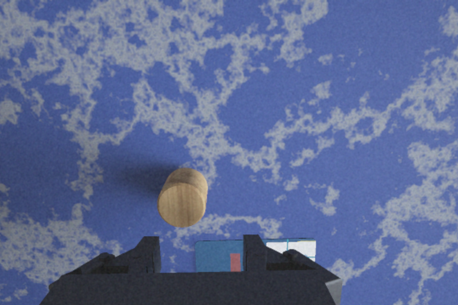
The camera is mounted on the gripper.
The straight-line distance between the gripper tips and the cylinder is 3.1cm.
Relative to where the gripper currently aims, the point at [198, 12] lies 0.2cm left and 12.5cm up.
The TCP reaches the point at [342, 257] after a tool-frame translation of 9.9cm right, 3.9cm down and 4.8cm forward.
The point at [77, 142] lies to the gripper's left.
